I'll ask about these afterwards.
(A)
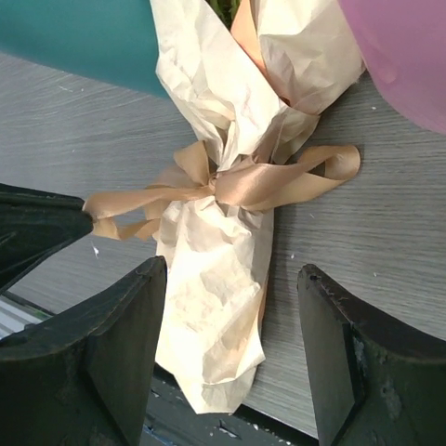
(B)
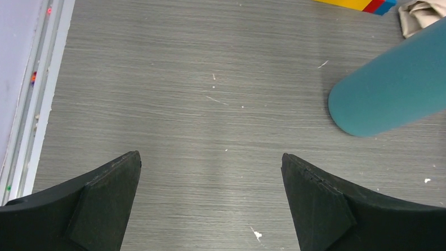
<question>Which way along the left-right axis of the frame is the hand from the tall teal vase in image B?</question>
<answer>left</answer>
